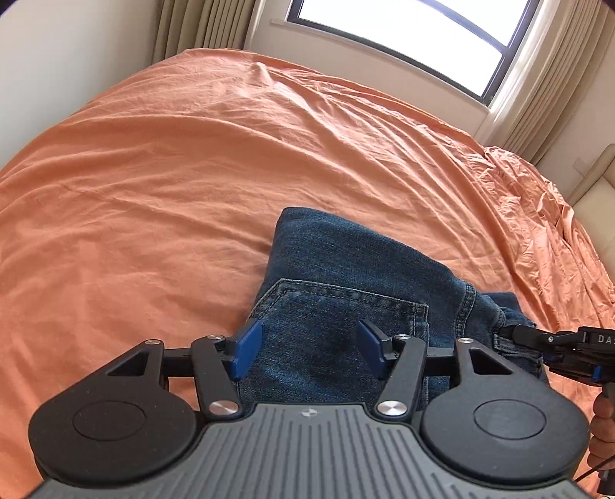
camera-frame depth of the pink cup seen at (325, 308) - Not found.
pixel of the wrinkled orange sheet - (191, 172)
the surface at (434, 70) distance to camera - 136.8 cm.
